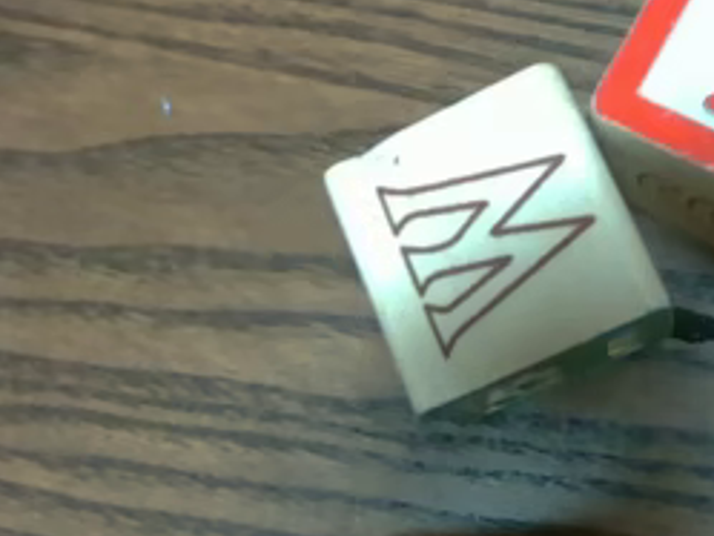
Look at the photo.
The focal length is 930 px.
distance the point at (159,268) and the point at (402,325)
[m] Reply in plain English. Around 0.057m, point to point.
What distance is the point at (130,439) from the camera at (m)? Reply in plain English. Approximately 0.141m.
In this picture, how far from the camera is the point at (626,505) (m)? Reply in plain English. About 0.118m from the camera.
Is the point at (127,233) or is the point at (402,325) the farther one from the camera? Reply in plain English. The point at (127,233) is further away.
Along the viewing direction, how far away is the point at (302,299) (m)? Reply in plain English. I'd say 0.137m.
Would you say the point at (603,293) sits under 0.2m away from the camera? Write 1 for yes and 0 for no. 1
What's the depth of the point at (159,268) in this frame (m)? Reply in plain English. About 0.145m from the camera.
